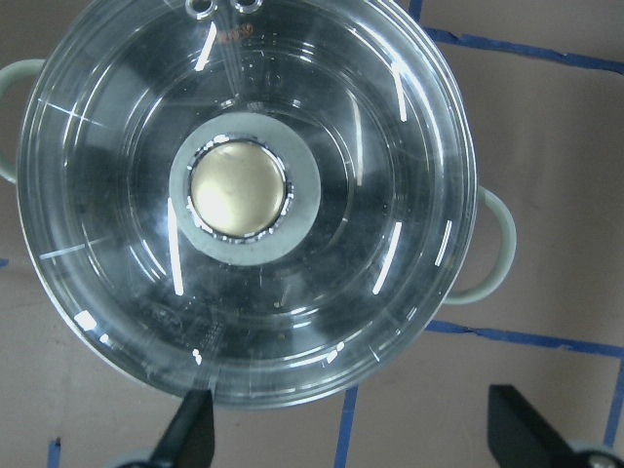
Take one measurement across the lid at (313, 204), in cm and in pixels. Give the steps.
Actual size ≈ 23.9 cm
Opposite edges: (19, 204), (474, 204)
Size in the image = 474 - 19 = 455 px
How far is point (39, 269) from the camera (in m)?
0.235
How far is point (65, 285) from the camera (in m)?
0.243
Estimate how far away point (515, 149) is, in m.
0.376
